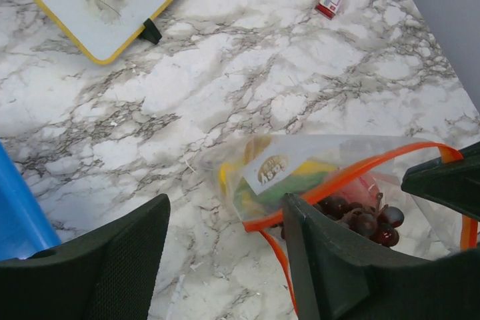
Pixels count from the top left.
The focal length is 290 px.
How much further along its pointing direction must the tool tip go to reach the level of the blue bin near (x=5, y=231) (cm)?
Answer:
Approx. 7.4 centimeters
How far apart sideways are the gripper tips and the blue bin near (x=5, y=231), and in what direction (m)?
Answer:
Left by 0.267 meters
